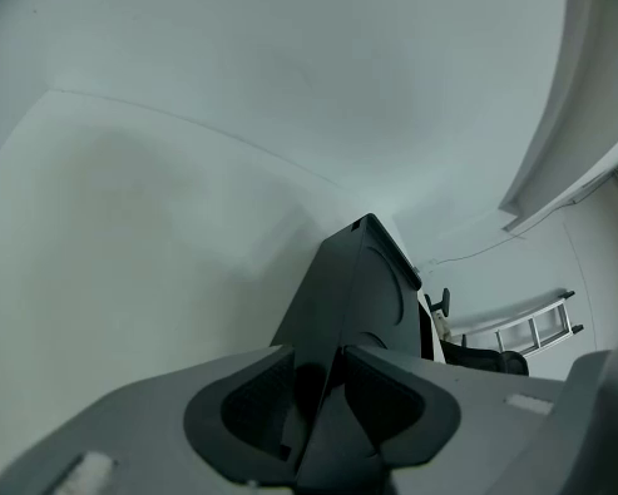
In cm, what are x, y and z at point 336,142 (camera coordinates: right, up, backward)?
(4.3, 17.0, -28.3)

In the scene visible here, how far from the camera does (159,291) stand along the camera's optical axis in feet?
0.35

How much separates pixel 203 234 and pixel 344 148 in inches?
10.33

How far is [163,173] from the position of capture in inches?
5.49

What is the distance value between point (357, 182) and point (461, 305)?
2.38 m

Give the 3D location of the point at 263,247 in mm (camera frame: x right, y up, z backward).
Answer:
(-44, 0, -182)

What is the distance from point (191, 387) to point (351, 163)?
0.38 meters

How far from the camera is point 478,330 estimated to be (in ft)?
5.82

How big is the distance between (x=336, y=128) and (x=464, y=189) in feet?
1.91

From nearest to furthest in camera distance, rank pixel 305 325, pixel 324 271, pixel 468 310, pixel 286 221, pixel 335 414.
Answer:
pixel 335 414
pixel 305 325
pixel 324 271
pixel 286 221
pixel 468 310

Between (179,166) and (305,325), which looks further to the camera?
(179,166)

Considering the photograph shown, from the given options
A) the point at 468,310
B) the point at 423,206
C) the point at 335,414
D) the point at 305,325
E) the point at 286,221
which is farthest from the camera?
the point at 468,310

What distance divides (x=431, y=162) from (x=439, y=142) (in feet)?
0.21

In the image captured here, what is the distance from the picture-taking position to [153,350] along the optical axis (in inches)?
3.45

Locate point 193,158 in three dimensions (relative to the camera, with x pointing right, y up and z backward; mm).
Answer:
(-117, 92, -168)

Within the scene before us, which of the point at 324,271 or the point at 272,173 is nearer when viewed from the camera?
the point at 324,271

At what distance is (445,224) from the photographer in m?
0.89

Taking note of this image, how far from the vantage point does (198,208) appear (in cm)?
15.2

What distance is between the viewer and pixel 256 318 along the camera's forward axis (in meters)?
0.14

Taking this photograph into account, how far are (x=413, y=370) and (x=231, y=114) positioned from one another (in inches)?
11.18

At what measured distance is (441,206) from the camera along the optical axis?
643 mm

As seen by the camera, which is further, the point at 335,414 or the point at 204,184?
the point at 204,184

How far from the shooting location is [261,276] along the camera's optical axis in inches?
6.51
